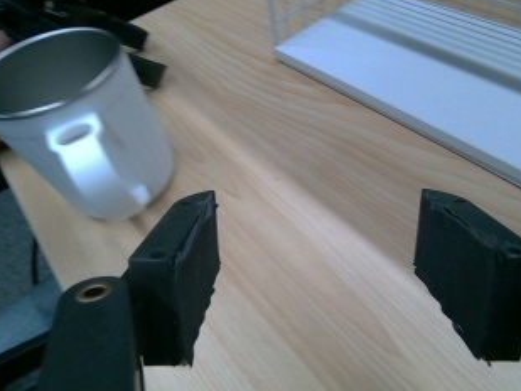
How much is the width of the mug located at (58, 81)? 0.080 m
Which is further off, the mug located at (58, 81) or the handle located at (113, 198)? The mug
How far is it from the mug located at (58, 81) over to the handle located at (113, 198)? 0.092 m
